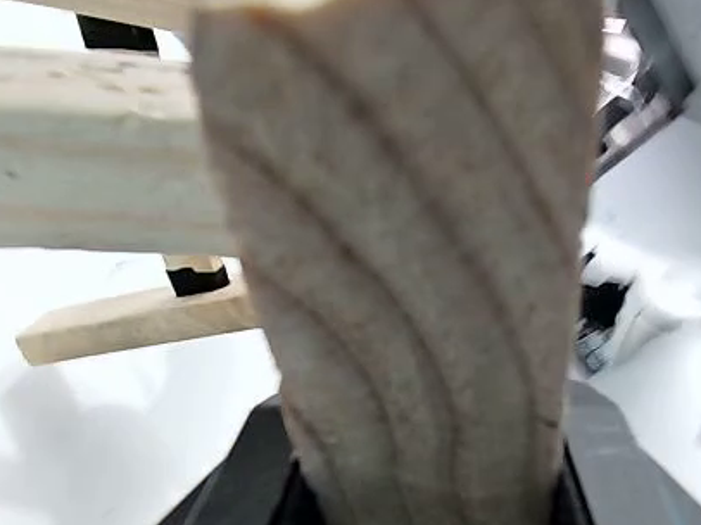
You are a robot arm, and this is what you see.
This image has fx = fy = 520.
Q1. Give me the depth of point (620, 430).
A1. 0.061 meters

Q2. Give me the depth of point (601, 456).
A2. 0.056 meters

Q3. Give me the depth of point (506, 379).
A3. 0.055 meters

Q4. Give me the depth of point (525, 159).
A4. 0.052 meters

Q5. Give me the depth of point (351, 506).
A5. 0.061 meters

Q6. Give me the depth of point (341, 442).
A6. 0.059 meters

